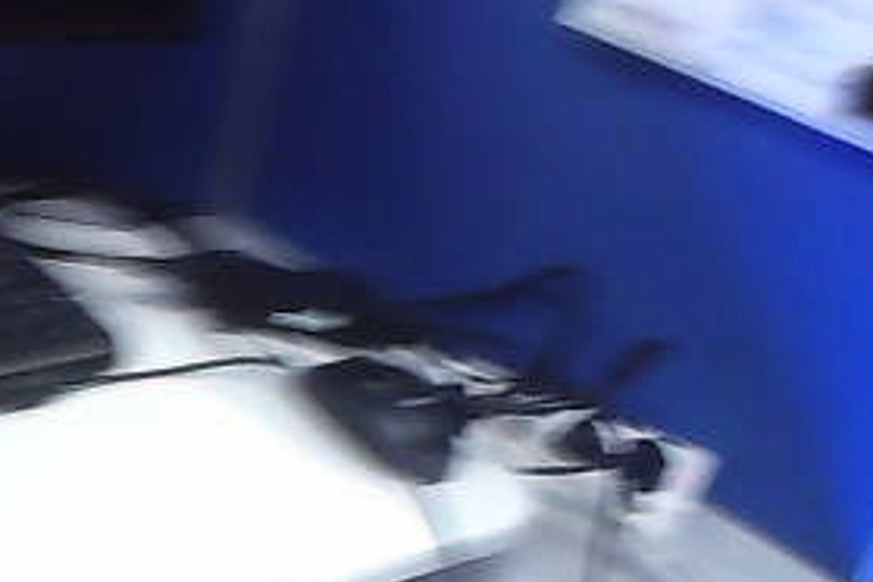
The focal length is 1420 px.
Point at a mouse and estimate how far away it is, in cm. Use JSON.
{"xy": [405, 417], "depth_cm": 72.3}
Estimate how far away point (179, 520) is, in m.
0.652
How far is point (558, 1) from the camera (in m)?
0.912
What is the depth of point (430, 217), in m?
1.023
